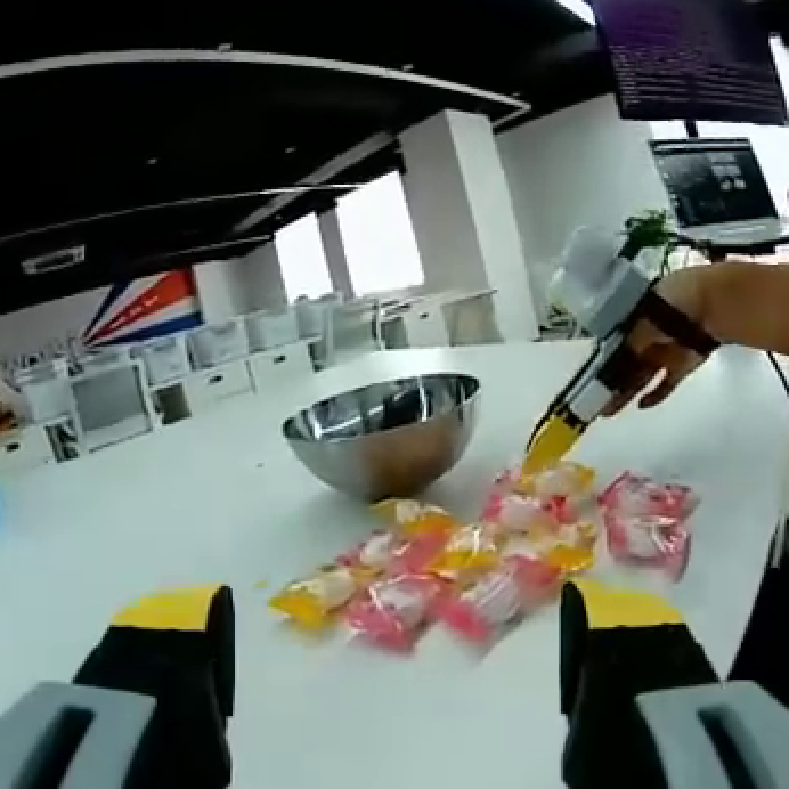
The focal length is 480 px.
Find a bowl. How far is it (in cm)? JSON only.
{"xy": [379, 441], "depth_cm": 38.0}
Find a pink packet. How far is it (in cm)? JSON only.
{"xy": [388, 614], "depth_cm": 25.2}
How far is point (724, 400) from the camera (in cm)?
46.0
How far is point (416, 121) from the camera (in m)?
4.553
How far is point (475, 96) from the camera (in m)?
4.167
